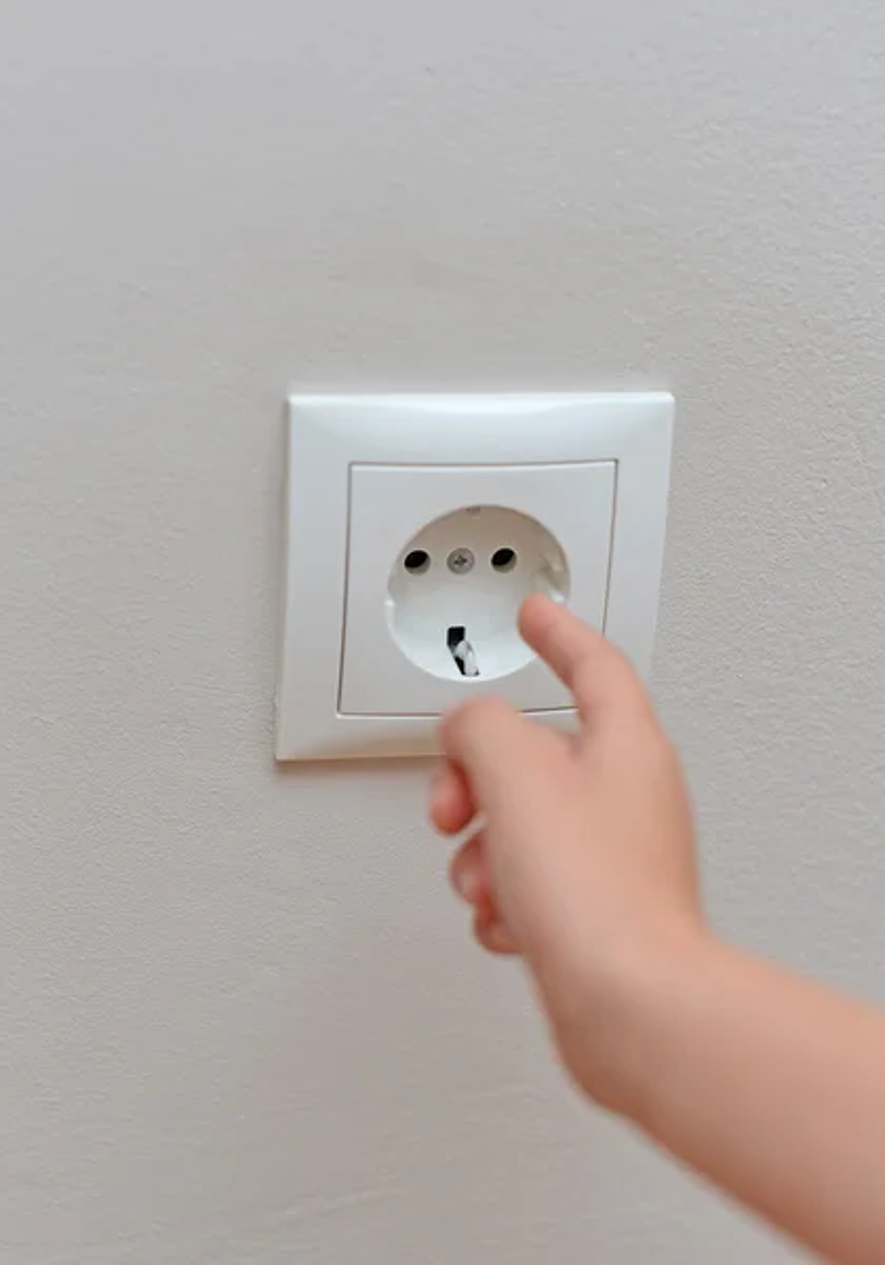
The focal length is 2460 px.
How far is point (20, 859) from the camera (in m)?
0.53
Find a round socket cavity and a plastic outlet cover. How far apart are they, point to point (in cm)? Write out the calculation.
Round socket cavity: at (473, 591), depth: about 51.9 cm
Plastic outlet cover: at (458, 553), depth: about 51.6 cm
Offset across the image: about 0.8 cm
Depth offset = 51.9 - 51.6 = 0.3 cm
Total distance = sqrt(offset across the image^2 + depth offset^2) = sqrt(0.8^2 + 0.3^2) = 0.9 cm
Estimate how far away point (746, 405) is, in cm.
51.7
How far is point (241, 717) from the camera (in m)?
0.52
